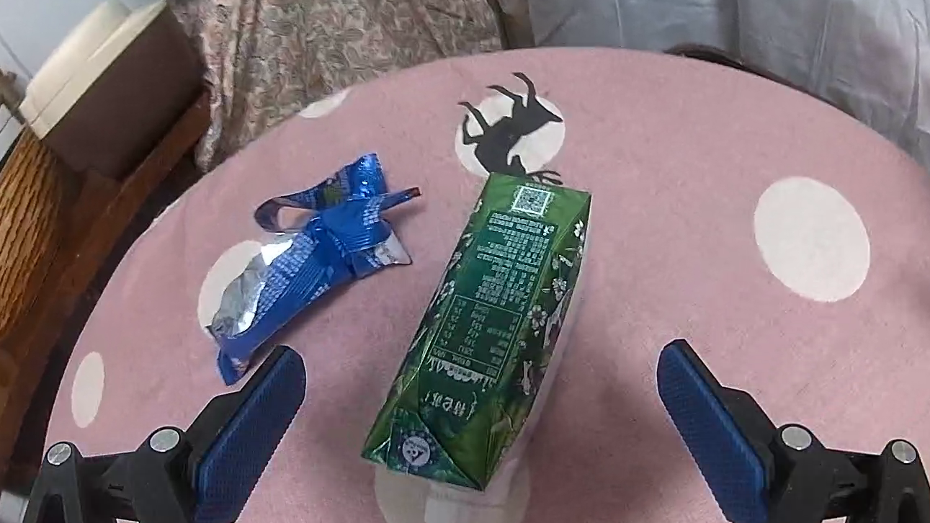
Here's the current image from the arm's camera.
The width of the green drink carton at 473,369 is 4.5 centimetres.
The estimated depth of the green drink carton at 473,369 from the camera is 13.5 centimetres.
